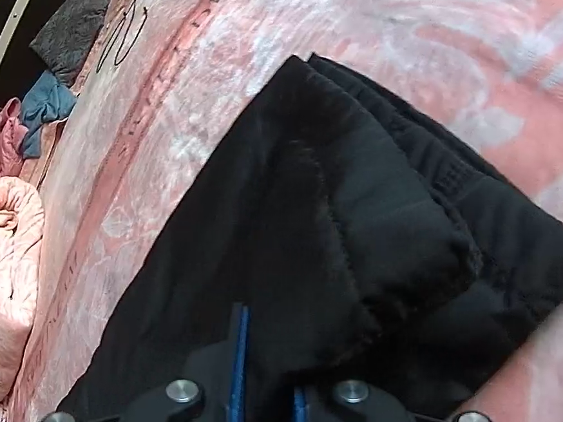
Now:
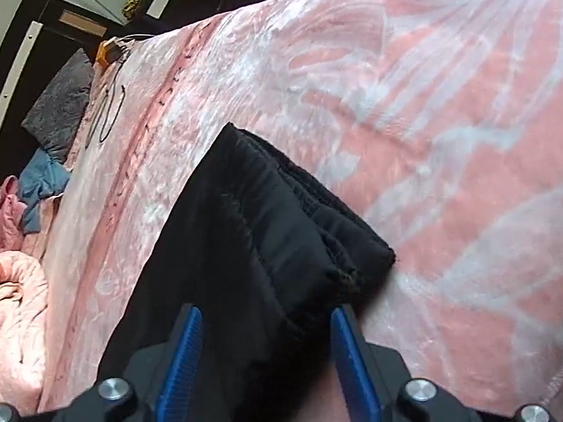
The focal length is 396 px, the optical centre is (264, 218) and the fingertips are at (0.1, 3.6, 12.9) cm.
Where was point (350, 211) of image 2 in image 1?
[516, 188]
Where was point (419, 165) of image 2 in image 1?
out of view
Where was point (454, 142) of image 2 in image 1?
out of view
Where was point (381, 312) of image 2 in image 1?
[557, 333]
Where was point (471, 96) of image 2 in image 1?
out of view
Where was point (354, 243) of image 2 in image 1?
[543, 237]
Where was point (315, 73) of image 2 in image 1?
[433, 5]
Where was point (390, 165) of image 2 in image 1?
out of view
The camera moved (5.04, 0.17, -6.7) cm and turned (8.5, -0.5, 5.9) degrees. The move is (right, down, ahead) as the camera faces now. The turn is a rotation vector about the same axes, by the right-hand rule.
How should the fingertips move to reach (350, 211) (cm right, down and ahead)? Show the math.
In image 1: (516, 188)
Lens distortion: too large to triangulate
Depth ≈ 18.6 cm
Right of the camera = (x - centre x) · depth / focal length = (350 - 264) · 18.6 / 396 = 4.0 cm
Down from the camera = (y - centre y) · depth / focal length = (211 - 218) · 18.6 / 396 = -0.3 cm
From the fingertips = (right, down, depth) - fingertips = (4.0, -0.3, 18.6) - (0.1, 3.6, 12.9) = (3.9, -3.9, 5.7) cm
Would closing now pinch that exact spot? no
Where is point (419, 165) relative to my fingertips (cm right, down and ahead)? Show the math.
In image 1: out of view, so can't triangulate
Depth ≈ 16.7 cm
Right of the camera ≈ 6.9 cm
Down from the camera ≈ -2.4 cm
From the fingertips = (right, down, depth) - fingertips = (6.9, -2.4, 16.7) - (0.1, 3.6, 12.9) = (6.8, -6.0, 3.8) cm
Would closing now pinch that exact spot? no
